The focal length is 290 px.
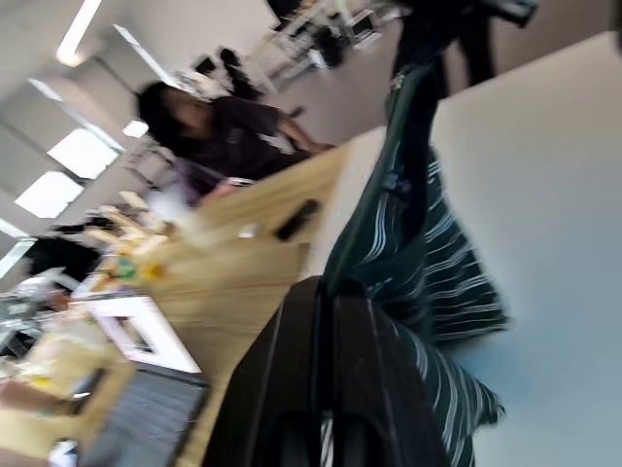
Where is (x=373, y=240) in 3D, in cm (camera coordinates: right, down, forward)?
(2.1, -0.5, 10.8)

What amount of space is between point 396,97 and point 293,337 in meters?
0.091

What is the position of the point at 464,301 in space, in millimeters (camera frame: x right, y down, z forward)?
(122, 40, 245)

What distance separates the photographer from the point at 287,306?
7.6cm

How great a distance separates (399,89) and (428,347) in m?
0.117

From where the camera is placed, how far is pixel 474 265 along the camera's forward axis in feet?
0.692

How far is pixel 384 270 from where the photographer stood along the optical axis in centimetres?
12.0

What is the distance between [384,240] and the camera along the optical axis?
112mm

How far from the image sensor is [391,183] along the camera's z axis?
0.107 metres

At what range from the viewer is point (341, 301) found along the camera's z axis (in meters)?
0.077

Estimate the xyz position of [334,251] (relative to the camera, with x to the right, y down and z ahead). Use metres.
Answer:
(0.006, -0.001, 0.102)

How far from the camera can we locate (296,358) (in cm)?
6.3

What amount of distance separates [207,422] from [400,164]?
533mm

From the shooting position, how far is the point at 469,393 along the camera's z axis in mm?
190

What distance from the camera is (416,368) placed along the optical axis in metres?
0.062
